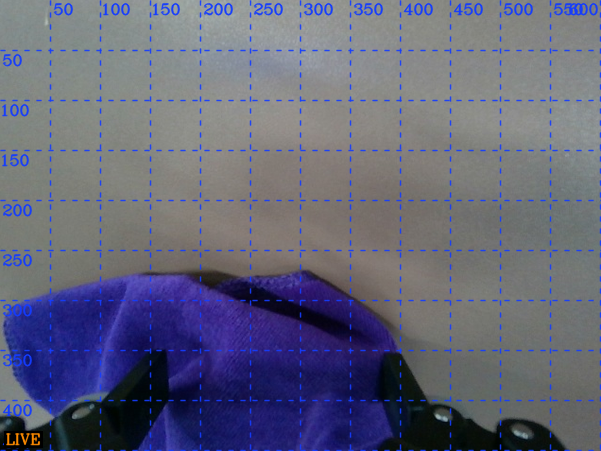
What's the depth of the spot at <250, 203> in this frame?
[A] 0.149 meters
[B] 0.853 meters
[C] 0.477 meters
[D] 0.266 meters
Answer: A
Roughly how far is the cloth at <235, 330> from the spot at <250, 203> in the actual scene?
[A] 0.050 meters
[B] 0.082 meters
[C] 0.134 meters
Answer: A
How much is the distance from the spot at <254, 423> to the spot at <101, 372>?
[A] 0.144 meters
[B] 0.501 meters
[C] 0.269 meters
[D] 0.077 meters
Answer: D
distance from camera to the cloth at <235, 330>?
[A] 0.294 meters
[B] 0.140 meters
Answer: B
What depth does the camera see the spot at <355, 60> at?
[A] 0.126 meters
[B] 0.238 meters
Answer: A
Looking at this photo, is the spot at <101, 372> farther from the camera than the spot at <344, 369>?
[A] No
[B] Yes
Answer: B
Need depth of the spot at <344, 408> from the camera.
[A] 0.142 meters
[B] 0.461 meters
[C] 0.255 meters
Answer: A
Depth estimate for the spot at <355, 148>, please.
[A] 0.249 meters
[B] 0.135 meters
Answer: B
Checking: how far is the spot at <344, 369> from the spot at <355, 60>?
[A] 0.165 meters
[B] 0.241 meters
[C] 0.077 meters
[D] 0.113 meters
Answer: D
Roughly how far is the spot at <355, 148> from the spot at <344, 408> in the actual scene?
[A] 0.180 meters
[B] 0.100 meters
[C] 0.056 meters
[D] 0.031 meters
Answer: B
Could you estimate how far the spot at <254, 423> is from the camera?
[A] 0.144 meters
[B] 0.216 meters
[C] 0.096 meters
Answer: A
